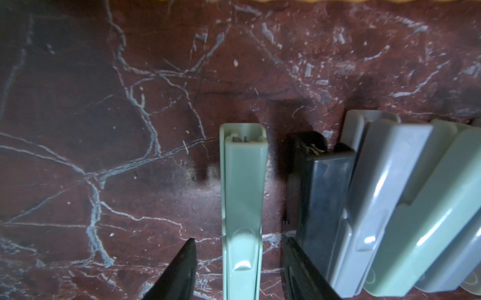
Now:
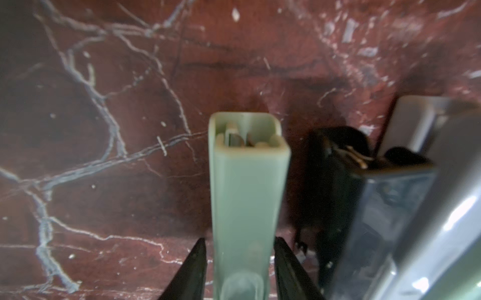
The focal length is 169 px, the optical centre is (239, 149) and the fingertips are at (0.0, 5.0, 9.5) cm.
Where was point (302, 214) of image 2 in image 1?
[287, 197]
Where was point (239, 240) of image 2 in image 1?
[240, 202]
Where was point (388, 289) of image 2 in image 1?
[348, 247]
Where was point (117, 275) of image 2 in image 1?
[144, 251]
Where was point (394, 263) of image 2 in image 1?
[350, 226]
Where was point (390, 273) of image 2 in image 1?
[348, 234]
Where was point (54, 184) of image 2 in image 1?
[108, 176]
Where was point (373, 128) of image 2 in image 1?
[333, 132]
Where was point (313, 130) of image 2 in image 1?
[290, 134]
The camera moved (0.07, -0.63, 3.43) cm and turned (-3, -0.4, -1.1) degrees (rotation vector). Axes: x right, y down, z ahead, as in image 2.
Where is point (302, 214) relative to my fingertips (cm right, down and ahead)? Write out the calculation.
Same point in image 1: (287, 197)
Lens distortion: small
Corrected for the turn = (287, 197) rotated by (3, 0.4, 1.1) degrees = (287, 189)
Disparity in y = 189 − 214 = -25 px
Pixels from centre = 189 − 149 = 40 px
Depth = (focal length × move down − pixels from centre × move ahead) / disparity = (169 × (-0.63) − 40 × 3.43) / (-25) = (-106.47 − 137.2) / (-25) = -243.67 / (-25) = 9.7 cm
Right of the camera = (x − centre x) × depth / focal length = (302 − 239) × 9.7 / 169 = 3.6 cm
Down from the camera = (y − centre y) × depth / focal length = (214 − 149) × 9.7 / 169 = 3.7 cm
Offset = (right, down, depth) − fingertips = (3.6, 3.7, 9.7) − (0.0, 5.0, 9.5) = (3.6, -1.3, 0.2) cm
Between the fingers? maybe
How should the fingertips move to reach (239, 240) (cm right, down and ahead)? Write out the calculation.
Same point in image 1: (240, 202)
Lens distortion: small
Corrected for the turn = (240, 202) rotated by (3, 0.4, 1.1) degrees = (240, 192)
Disparity in y = 192 − 240 = -48 px
Pixels from centre = 192 − 149 = 43 px
Depth = (focal length × move down − pixels from centre × move ahead) / disparity = (169 × (-0.63) − 43 × 3.43) / (-48) = (-106.47 − 147.49) / (-48) = -253.96 / (-48) = 5.3 cm
Right of the camera = (x − centre x) × depth / focal length = (239 − 239) × 5.3 / 169 = 0.0 cm
Down from the camera = (y − centre y) × depth / focal length = (240 − 149) × 5.3 / 169 = 2.9 cm
Offset = (right, down, depth) − fingertips = (0.0, 2.9, 5.3) − (0.0, 5.0, 9.5) = (0.0, -2.1, -4.2) cm
Between the fingers? no
